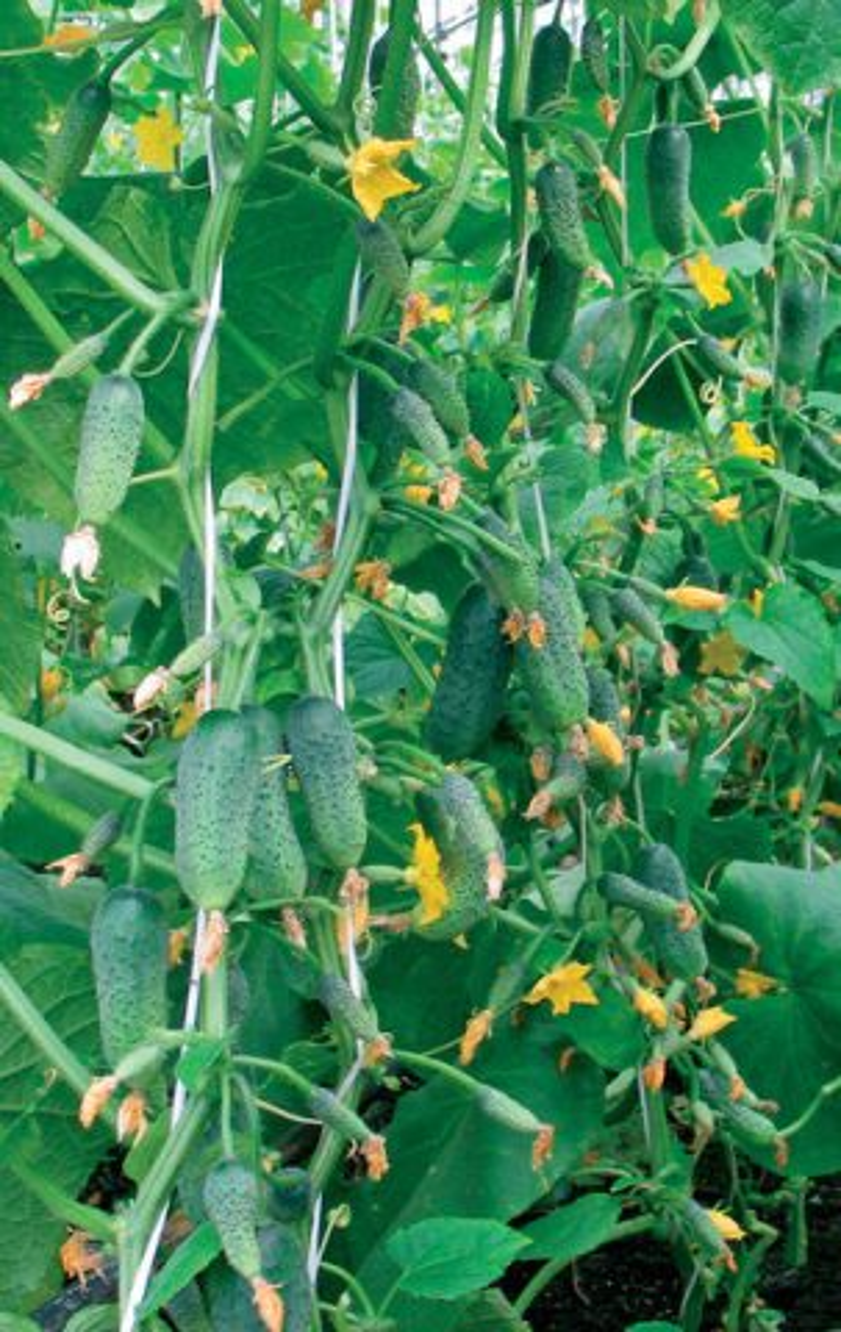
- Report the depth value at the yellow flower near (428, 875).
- 1.60 m
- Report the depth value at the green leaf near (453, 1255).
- 1.48 m
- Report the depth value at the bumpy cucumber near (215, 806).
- 1.40 m
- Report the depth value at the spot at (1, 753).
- 1.63 m
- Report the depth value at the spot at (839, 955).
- 1.94 m
